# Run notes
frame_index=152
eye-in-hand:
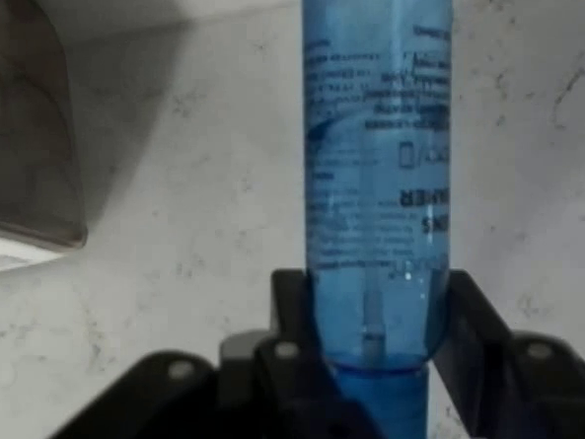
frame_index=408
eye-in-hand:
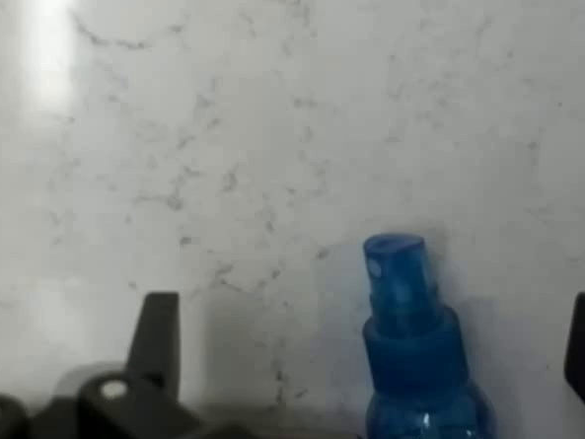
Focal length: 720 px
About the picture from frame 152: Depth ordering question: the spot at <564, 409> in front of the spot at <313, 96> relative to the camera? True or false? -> true
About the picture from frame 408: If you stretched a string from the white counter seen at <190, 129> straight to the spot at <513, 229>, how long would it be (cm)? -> 8.4 cm
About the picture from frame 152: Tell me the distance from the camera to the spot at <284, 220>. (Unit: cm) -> 23.4 cm
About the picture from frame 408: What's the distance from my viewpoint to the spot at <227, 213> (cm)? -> 18.1 cm
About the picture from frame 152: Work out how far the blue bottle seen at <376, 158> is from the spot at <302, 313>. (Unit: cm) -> 3.5 cm
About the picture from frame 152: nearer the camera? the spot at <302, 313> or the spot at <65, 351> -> the spot at <302, 313>
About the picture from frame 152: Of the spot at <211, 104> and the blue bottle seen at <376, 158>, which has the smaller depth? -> the blue bottle seen at <376, 158>
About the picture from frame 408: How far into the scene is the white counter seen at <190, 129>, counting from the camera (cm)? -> 17.5 cm
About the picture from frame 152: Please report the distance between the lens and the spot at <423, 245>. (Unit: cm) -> 15.1 cm
